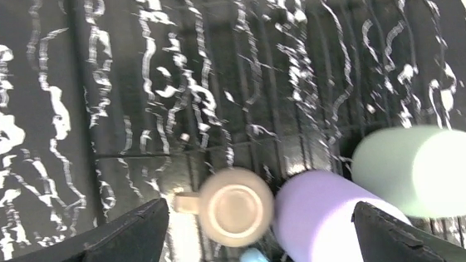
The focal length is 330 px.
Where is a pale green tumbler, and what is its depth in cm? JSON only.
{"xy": [435, 172], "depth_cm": 19.8}
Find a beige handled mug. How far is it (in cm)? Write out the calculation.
Location: (233, 204)
Endpoints: (204, 182), (264, 232)
Size in the image = sqrt((264 - 204)**2 + (232 - 182)**2) = 78 px
Real size ~ 6.0 cm
Distance from the camera = focal length * real size / size in the image = 330 * 6.0 / 78 = 25.4 cm
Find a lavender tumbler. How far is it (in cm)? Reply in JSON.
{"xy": [316, 203], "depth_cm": 20.3}
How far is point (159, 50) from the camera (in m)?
0.320
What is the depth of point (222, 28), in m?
0.321
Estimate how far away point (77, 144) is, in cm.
31.7
